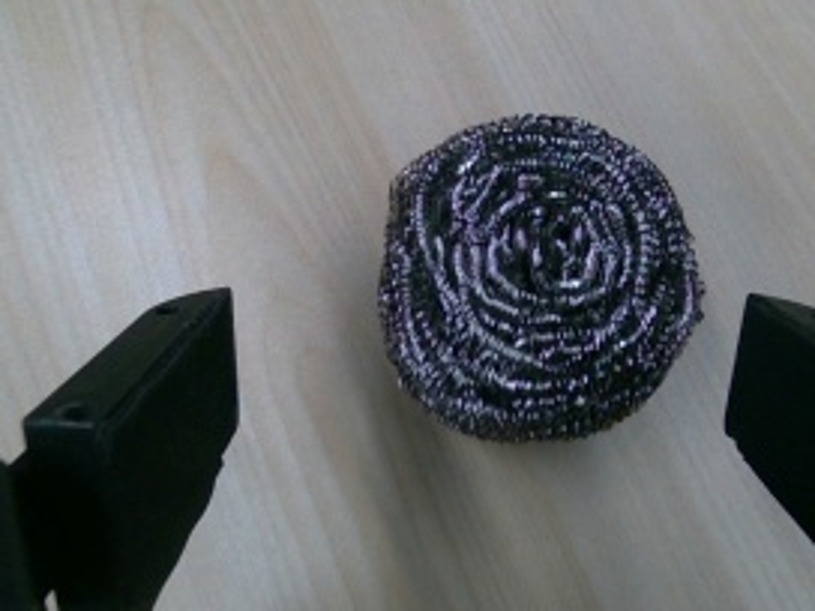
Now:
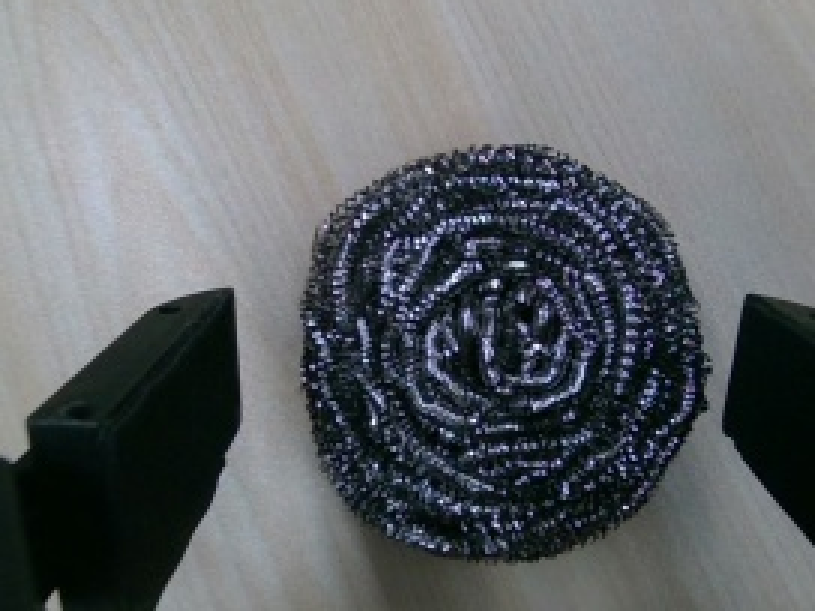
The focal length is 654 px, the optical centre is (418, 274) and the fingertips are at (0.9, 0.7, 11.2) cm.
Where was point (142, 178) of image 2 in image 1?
[231, 161]
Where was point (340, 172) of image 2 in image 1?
[395, 155]
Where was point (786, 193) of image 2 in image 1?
[757, 173]
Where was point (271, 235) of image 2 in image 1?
[339, 205]
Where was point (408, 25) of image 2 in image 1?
[451, 40]
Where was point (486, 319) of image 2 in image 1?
[533, 236]
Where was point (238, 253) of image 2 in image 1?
[311, 220]
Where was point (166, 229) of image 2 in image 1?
[253, 203]
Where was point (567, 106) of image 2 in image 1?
[580, 104]
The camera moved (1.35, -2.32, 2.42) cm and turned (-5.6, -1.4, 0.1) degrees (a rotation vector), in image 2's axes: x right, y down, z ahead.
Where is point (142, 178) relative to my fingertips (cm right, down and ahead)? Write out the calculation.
In image 1: (231, 161)
Lens distortion: small
Without the rotation = (231, 161) rotated by (5.6, 1.4, -0.1) degrees = (244, 95)
Shift in x = 244 - 142 = 102 px
Pixels from centre = 244 - 418 = -174 px
Depth = (focal length * move right - pixels from centre * move ahead) / shift = (654 * 1.35 - (-174) * 2.42) / 102 = (882.9 - (-421.08)) / 102 = 1303.98 / 102 = 12.8 cm
Right of the camera = (x - centre x) * depth / focal length = (142 - 418) * 12.8 / 654 = -5.4 cm
Down from the camera = (y - centre y) * depth / focal length = (178 - 274) * 12.8 / 654 = -1.9 cm
Offset = (right, down, depth) - fingertips = (-5.4, -1.9, 12.8) - (0.9, 0.7, 11.2) = (-6.3, -2.6, 1.6) cm
Is that point where the fingertips would close? no
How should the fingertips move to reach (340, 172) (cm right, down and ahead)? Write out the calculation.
In image 1: (395, 155)
Lens distortion: small
Without the rotation = (395, 155) rotated by (5.6, 1.4, -0.1) degrees = (410, 88)
Shift in y = 88 - 172 = -84 px
Pixels from centre = 88 - 274 = -186 px
Depth = (focal length * move down - pixels from centre * move ahead) / shift = (654 * (-2.32) - (-186) * 2.42) / (-84) = (-1517.28 - (-450.12)) / (-84) = -1067.16 / (-84) = 12.7 cm
Right of the camera = (x - centre x) * depth / focal length = (340 - 418) * 12.7 / 654 = -1.5 cm
Down from the camera = (y - centre y) * depth / focal length = (172 - 274) * 12.7 / 654 = -2.0 cm
Offset = (right, down, depth) - fingertips = (-1.5, -2.0, 12.7) - (0.9, 0.7, 11.2) = (-2.4, -2.7, 1.5) cm
Is that point where the fingertips would close? no
